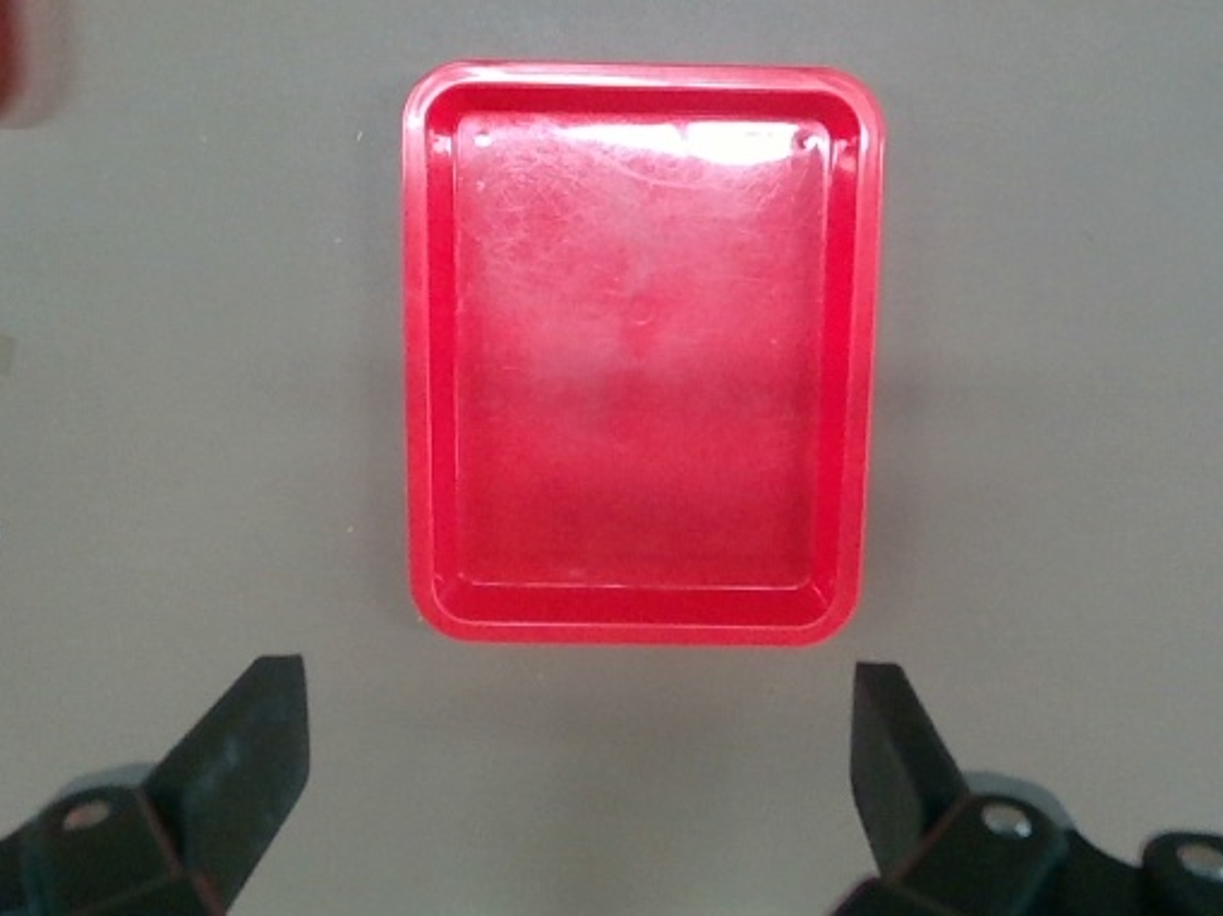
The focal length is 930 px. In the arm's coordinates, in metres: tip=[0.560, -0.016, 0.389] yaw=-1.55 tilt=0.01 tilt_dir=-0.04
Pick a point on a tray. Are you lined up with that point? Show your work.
Tray: at (639, 356)
Going straight down, the gripper lands at: (626, 373)
Error right in the picture ≈ 0.007 m
Error up in the picture ≈ 0.010 m
Picture right, in the arm's axes = (cos(yaw), sin(yaw)) = (cos(-1.55), sin(-1.55)) = (0.021, -1.000)
Picture up, in the arm's axes = (-sin(yaw), cos(yaw)) = (1.000, 0.021)
Move = error right · picture right + error up · picture up = 0.007 · (0.021, -1.000) + 0.010 · (1.000, 0.021) = (0.010, -0.007) m
New position = tip + move = (0.560, -0.016) + (0.010, -0.007) = (0.570, -0.023) m
Distance to move = √(0.010² + (-0.007)²) = 0.012 m
Lined up (within 0.02 m)? 0.012 < 0.02, so yes
